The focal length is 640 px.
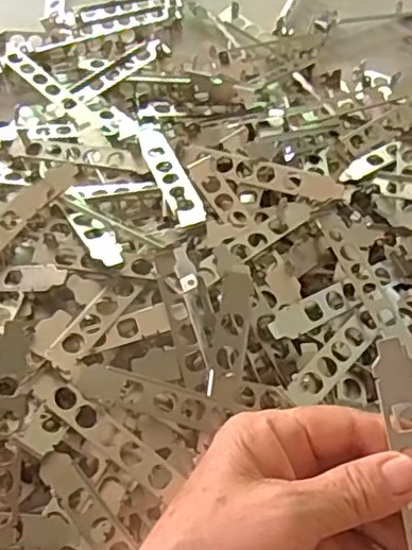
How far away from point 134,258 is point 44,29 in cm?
30.2

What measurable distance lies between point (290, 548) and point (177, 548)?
4.4cm

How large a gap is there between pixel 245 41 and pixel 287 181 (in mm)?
207

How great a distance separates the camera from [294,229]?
1.375ft

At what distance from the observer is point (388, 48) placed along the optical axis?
61.4 cm

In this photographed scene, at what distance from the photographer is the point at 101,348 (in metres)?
0.36

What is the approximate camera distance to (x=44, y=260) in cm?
39.4

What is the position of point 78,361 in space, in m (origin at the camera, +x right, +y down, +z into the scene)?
(-0.071, 0.048, 0.353)

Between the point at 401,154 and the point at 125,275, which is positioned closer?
the point at 125,275

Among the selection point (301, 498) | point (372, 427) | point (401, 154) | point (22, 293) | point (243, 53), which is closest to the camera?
point (301, 498)

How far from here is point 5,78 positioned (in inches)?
21.37

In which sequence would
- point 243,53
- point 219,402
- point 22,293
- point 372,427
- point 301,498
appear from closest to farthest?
point 301,498
point 372,427
point 219,402
point 22,293
point 243,53

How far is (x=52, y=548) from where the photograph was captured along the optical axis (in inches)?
12.73

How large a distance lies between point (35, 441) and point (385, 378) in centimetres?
17.8

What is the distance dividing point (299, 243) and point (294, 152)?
9.6cm

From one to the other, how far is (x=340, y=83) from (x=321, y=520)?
41.5 cm

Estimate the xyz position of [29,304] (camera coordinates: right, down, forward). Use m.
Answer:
(-0.105, 0.017, 0.379)

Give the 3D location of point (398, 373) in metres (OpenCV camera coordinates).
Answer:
(0.085, 0.043, 0.282)

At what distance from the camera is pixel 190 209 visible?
40.5 centimetres

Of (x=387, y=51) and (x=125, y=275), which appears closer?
(x=125, y=275)

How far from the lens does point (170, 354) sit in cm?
36.0

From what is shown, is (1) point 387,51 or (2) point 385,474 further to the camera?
(1) point 387,51

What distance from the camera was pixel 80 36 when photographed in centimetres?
57.5
